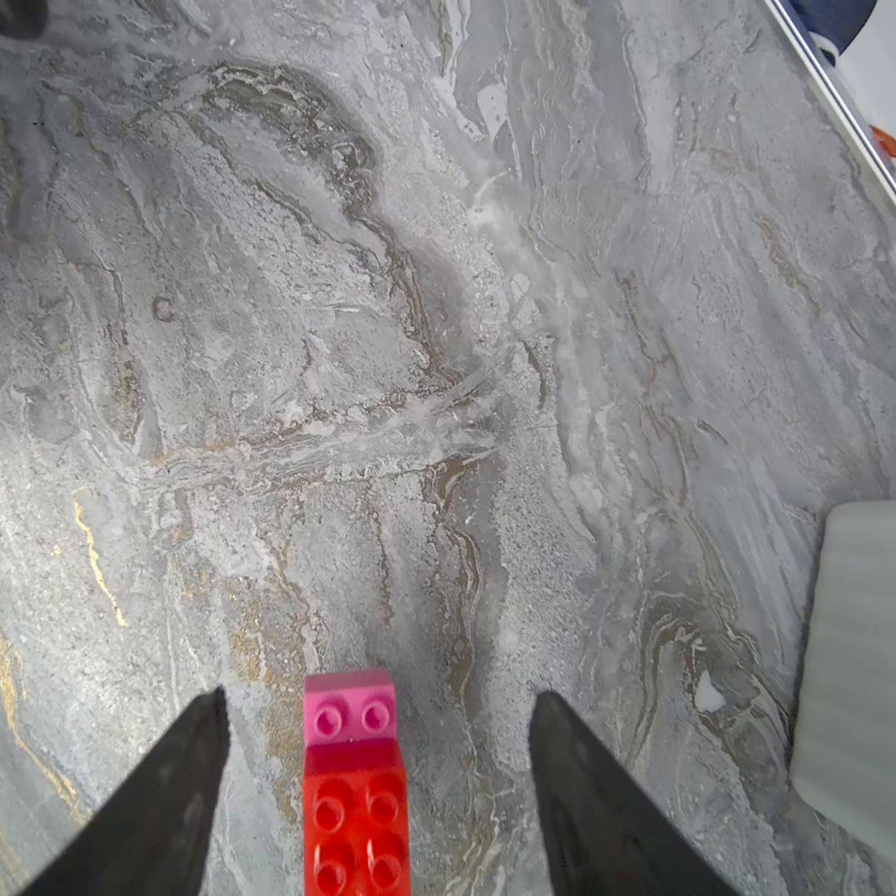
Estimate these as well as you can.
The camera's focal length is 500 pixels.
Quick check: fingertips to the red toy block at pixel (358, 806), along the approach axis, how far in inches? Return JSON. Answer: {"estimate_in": 1.2}
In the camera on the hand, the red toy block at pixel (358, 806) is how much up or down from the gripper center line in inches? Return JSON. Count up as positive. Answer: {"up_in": -3.1}
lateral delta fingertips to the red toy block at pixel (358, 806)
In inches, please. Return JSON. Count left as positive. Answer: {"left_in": 0.3}
